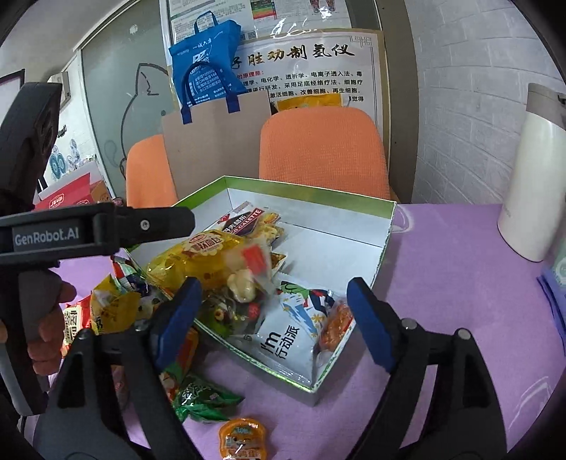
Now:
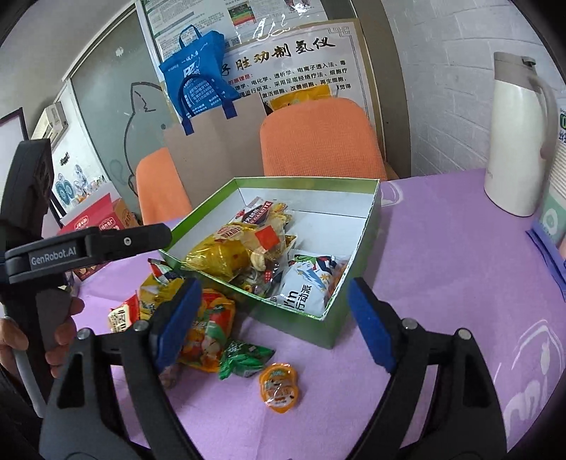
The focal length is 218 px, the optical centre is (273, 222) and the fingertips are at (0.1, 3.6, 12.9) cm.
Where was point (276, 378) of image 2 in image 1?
[240, 437]
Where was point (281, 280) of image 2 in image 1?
[261, 314]
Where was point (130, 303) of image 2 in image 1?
[84, 304]
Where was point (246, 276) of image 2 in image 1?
[218, 299]
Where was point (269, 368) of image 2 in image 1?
[233, 422]
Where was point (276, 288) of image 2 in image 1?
[252, 325]
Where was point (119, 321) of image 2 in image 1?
[71, 322]
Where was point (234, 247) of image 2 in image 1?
[206, 264]
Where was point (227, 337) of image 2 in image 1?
[186, 373]
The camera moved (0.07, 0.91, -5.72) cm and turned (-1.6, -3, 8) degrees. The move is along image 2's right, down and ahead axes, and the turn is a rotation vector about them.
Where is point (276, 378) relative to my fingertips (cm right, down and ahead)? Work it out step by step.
Same point in image 1: (240, 437)
Lens distortion: too large to triangulate
Estimated depth ≈ 15.4 cm
Right of the camera ≈ 0.2 cm
Down from the camera ≈ 13.6 cm
Offset = (right, down, depth) − fingertips = (0.2, 13.6, 15.4) − (0.1, 3.6, 12.9) = (0.1, 10.0, 2.5) cm
If I closed now, would that point be between the fingertips? no
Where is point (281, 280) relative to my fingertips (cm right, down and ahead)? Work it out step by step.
Same point in image 1: (261, 314)
Lens distortion: too large to triangulate
Estimated depth ≈ 23.1 cm
Right of the camera = (x − centre x) × depth ÷ focal length = (281 − 273) × 23.1 ÷ 218 = 0.8 cm
Down from the camera = (y − centre y) × depth ÷ focal length = (280 − 222) × 23.1 ÷ 218 = 6.1 cm
Offset = (right, down, depth) − fingertips = (0.8, 6.1, 23.1) − (0.1, 3.6, 12.9) = (0.7, 2.5, 10.2) cm
If I closed now, would that point be between the fingertips? no
